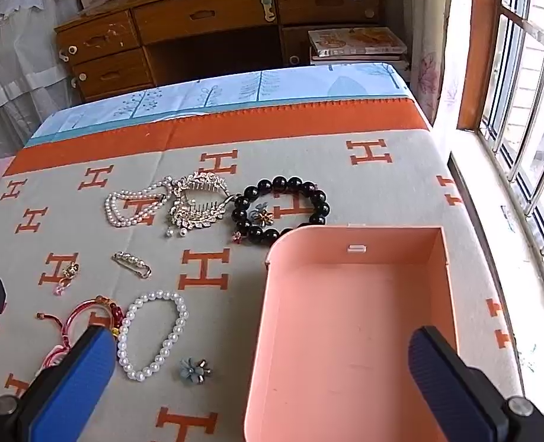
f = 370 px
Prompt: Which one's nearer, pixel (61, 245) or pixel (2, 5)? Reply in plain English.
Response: From the camera's viewpoint, the closer of pixel (61, 245) and pixel (2, 5) is pixel (61, 245).

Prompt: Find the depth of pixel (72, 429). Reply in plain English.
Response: Pixel (72, 429) appears at a camera distance of 7.1 cm.

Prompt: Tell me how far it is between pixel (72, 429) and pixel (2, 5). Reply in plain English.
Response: Between pixel (72, 429) and pixel (2, 5), the distance is 166.3 cm.

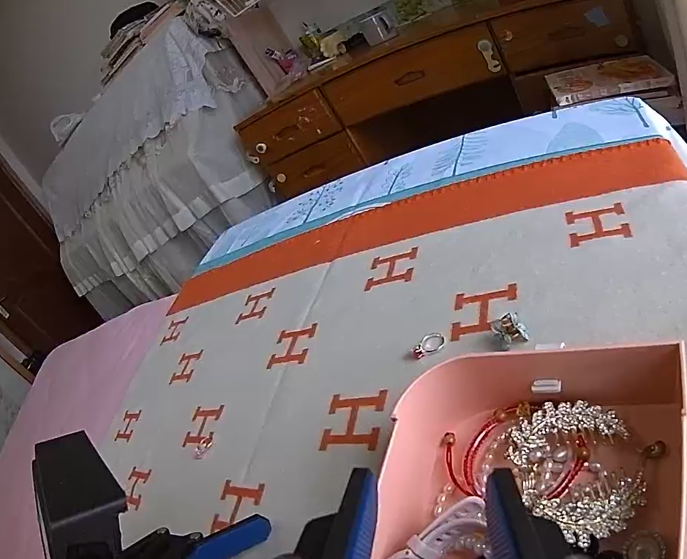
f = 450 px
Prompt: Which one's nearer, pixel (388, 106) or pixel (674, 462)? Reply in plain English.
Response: From the camera's viewpoint, the closer of pixel (388, 106) and pixel (674, 462) is pixel (674, 462).

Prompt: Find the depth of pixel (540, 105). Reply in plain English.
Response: Pixel (540, 105) appears at a camera distance of 99.9 cm.

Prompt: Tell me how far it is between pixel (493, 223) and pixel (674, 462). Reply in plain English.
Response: Between pixel (493, 223) and pixel (674, 462), the distance is 24.8 cm.

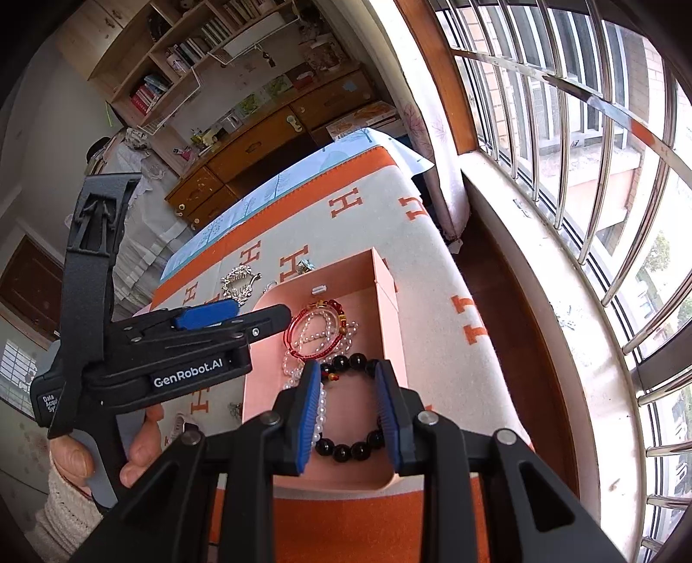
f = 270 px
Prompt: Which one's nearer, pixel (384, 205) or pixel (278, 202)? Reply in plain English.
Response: From the camera's viewpoint, the closer of pixel (384, 205) and pixel (278, 202) is pixel (384, 205).

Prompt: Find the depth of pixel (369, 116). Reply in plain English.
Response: Pixel (369, 116) appears at a camera distance of 74.4 cm.

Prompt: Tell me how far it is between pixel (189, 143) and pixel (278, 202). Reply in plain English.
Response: Between pixel (189, 143) and pixel (278, 202), the distance is 148.6 cm.

